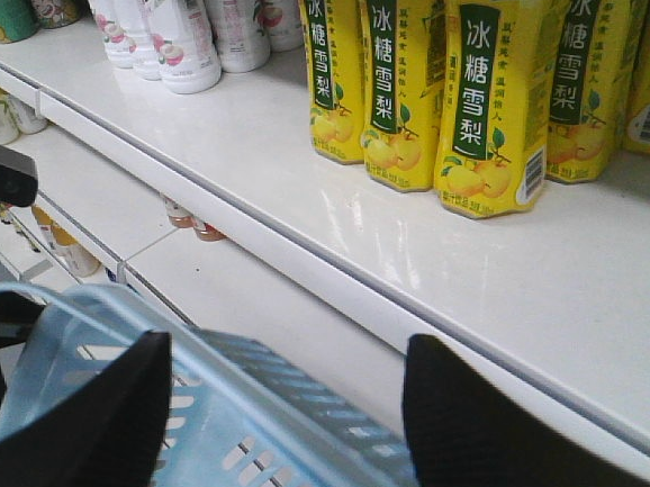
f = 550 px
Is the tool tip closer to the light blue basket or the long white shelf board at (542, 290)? The light blue basket.
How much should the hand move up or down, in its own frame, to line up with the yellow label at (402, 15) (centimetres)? 7.4 centimetres up.
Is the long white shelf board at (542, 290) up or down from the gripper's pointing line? Down.
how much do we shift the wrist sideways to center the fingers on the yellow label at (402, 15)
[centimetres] 6.5 centimetres to the right.
